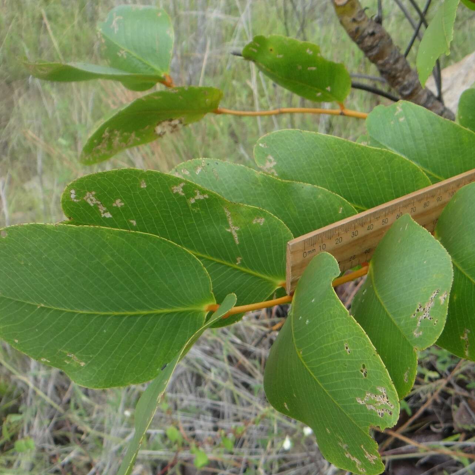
Question: I need to know which is nearer the camera, the green leaf @ (89, 297) or the wooden ruler @ (380, 220). Return JSON.
Answer: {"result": "green leaf"}

Question: Give me the depth of the orange stem @ (287, 297). [inches] Return JSON.
Answer: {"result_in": 14.7}

Question: Using depth, how far is the orange stem @ (287, 297) from the green leaf @ (89, 297), in inches? Return JSON.
Answer: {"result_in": 4.3}

